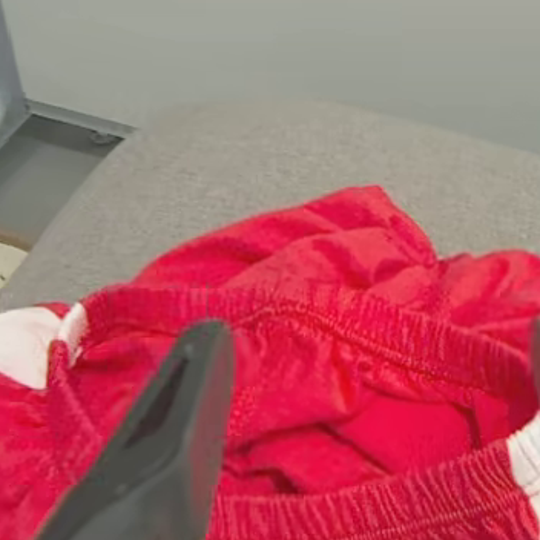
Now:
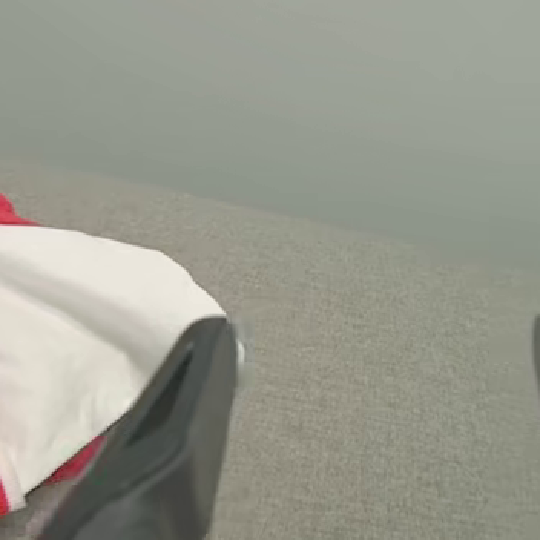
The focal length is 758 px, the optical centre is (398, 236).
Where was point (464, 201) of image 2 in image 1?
out of view
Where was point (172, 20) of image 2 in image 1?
out of view
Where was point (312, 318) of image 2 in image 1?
out of view
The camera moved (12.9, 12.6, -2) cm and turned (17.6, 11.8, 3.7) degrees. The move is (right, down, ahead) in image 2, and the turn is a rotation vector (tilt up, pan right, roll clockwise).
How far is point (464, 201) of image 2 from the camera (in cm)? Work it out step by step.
In image 1: out of view, so can't triangulate
Estimated depth ≈ 74.6 cm
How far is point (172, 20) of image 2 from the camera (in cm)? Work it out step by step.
In image 1: out of view, so can't triangulate
Estimated depth ≈ 66.5 cm
